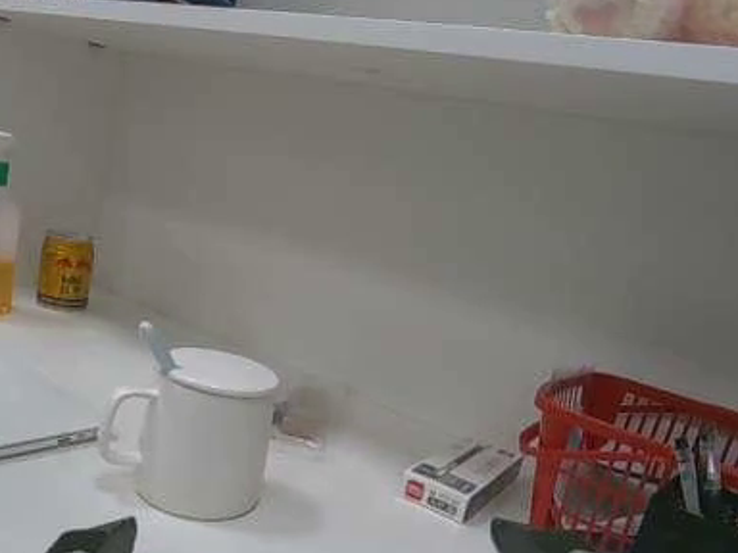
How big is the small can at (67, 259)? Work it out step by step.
Physical size: about 9.5 cm
Edge pixels: (60, 308), (71, 232)
Apparent size = sqrt((71 - 60)^2 + (308 - 232)^2) = 77 px
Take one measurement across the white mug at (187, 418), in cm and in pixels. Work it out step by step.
Physical size: about 11.5 cm
Edge pixels: (172, 513), (199, 350)
Apparent size = sqrt((199 - 172)^2 + (513 - 350)^2) = 165 px
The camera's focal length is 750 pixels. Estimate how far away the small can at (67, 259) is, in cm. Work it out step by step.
Distance = focal length * physical size / apparent size = 750 * 9.5 / 77 = 92.5 cm
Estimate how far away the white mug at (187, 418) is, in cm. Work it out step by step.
Distance = focal length * physical size / apparent size = 750 * 11.5 / 165 = 52.3 cm
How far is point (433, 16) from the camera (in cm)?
74.0
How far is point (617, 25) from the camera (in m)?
0.444
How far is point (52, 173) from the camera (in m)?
0.997
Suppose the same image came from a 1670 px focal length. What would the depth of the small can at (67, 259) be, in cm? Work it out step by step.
Distance = focal length * physical size / apparent size = 1670 * 9.5 / 77 = 206.0 cm
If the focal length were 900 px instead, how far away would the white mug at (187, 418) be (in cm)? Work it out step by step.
Distance = focal length * physical size / apparent size = 900 * 11.5 / 165 = 62.7 cm
